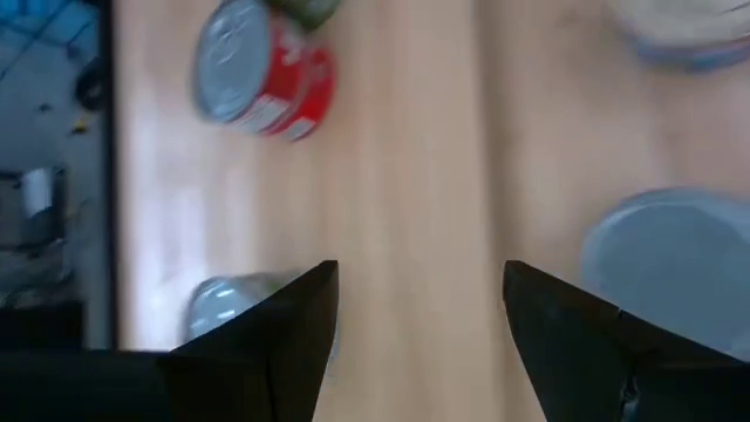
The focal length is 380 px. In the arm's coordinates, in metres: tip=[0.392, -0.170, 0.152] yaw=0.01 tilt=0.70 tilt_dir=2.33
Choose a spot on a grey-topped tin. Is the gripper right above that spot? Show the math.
Grey-topped tin: at (668, 251)
Going straight down, the gripper lands at: (516, 273)
Offset right in the image: about 0.075 m
Offset up in the image: about 0.010 m
Image right, in the arm's axes = (cos(yaw), sin(yaw)) = (cos(0.01), sin(0.01)) = (1.000, 0.010)
Image up, in the arm's axes = (-sin(yaw), cos(yaw)) = (-0.010, 1.000)
Move = offset right * image right + offset up * image up = 0.075 * (1.000, 0.010) + 0.010 * (-0.010, 1.000) = (0.075, 0.011) m
New position = tip + move = (0.392, -0.170) + (0.075, 0.011) = (0.467, -0.159) m
Length of the move = sqrt(0.075^2 + 0.011^2) = 0.076 m
Lined up (within 0.02 m)? 0.076 >= 0.02, so no
